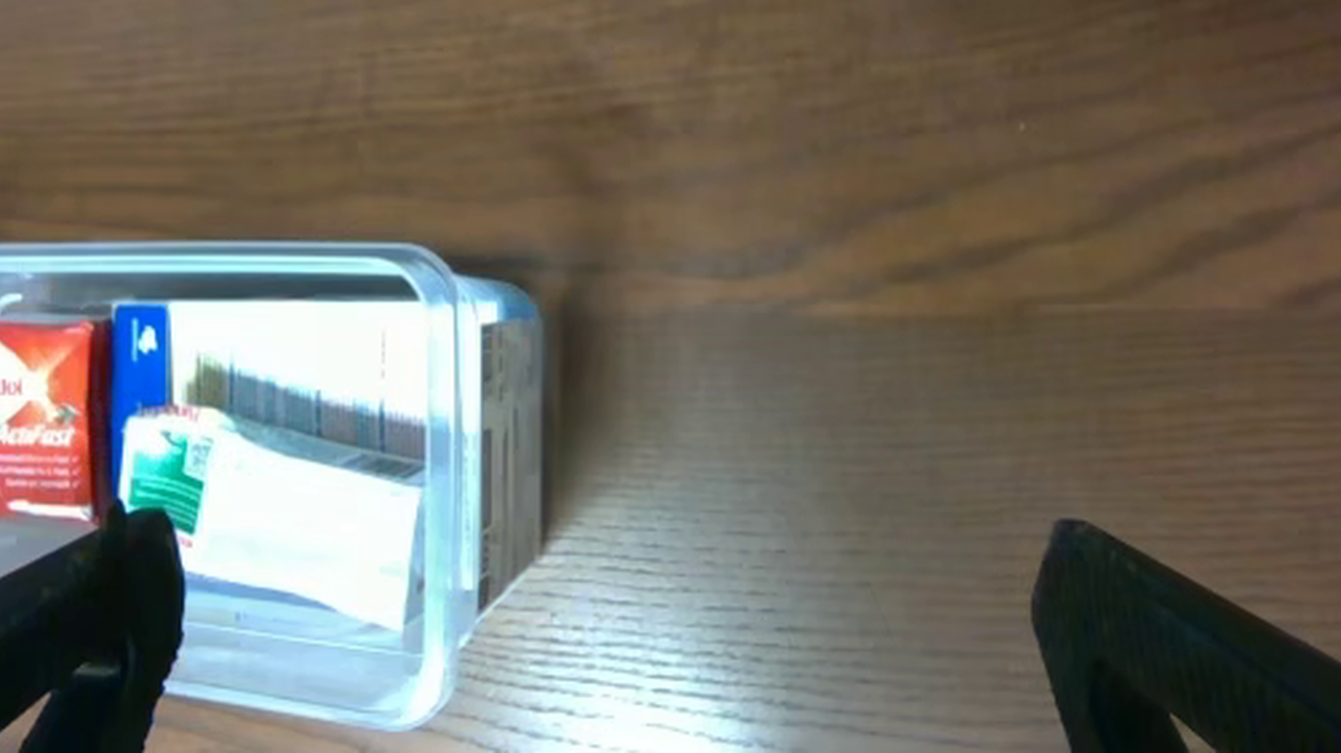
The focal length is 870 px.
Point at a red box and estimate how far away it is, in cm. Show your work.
Position in the image: (36, 361)
Edges: (36, 324), (36, 514)
Apparent size = 514 − 324 = 190 px
Real size ≈ 7.3 cm
Distance = focal length × real size ÷ apparent size = 870 × 7.3 ÷ 190 = 33.4 cm
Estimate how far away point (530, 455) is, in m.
0.310
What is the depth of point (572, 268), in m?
0.325
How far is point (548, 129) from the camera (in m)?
0.330
